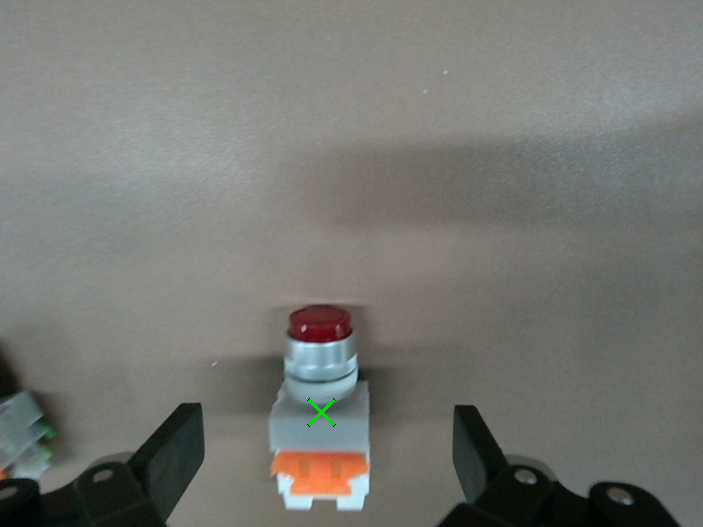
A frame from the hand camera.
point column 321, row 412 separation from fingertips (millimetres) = 11
